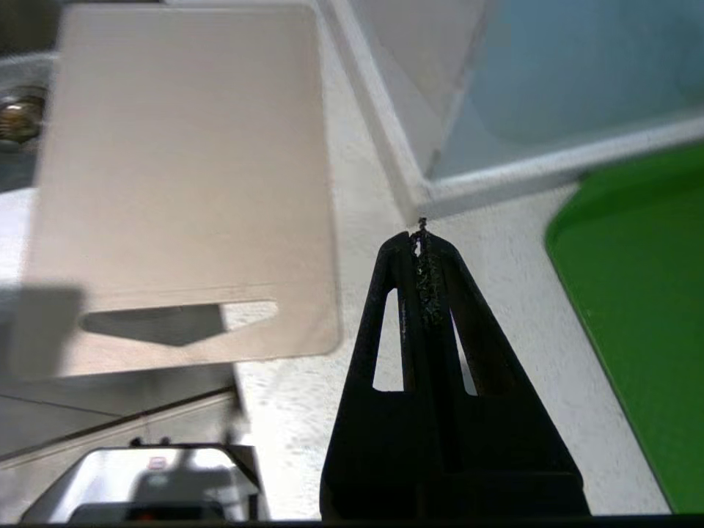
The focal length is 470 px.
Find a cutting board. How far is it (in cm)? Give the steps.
Pixel: (182, 217)
Endpoints: (38, 192), (327, 173)
Apparent size = √((327 − 38)² + (192 − 173)²) = 290 px
Actual size ≈ 24.6 cm
Depth = focal length × actual size / apparent size = 470 × 24.6 / 290 = 39.9 cm
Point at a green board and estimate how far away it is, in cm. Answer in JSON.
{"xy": [694, 232], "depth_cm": 43.4}
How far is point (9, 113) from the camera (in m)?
0.656
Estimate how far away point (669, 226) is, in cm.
43.5
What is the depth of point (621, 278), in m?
0.411
